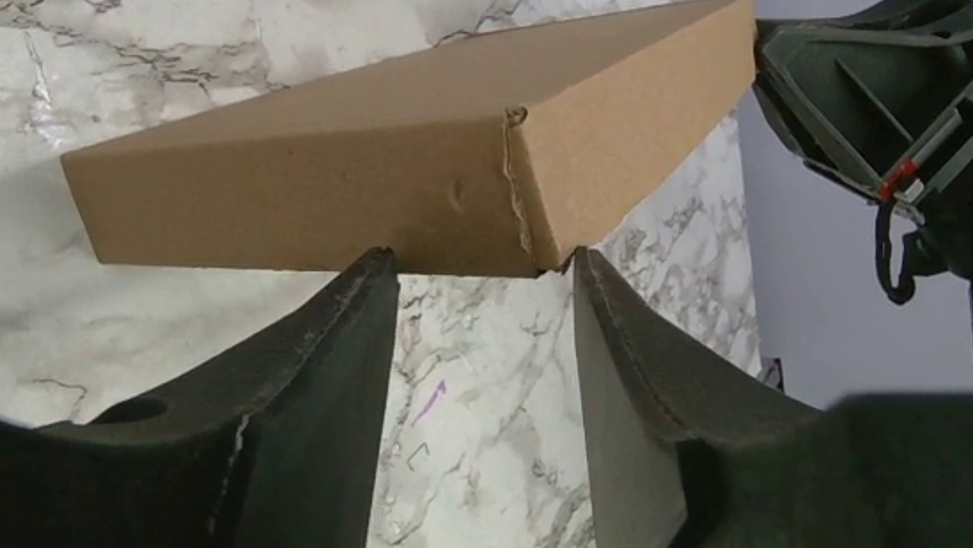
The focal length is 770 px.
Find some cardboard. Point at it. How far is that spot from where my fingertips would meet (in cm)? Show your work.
Where the fingertips would meet: at (481, 264), depth ≈ 14.9 cm
Cardboard: at (472, 153), depth ≈ 12.9 cm
Forward = object depth - fingertip depth = 12.9 - 14.9 = -2.0 cm
Right of the fingertips ≈ -0.1 cm
Down from the fingertips ≈ -2.1 cm
Distance = √(forward² + right² + down²) = √((-2.0)² + (-0.1)² + (-2.1)²) = 2.9 cm
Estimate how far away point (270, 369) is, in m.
0.086
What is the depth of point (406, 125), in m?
0.135
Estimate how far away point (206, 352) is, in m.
0.226
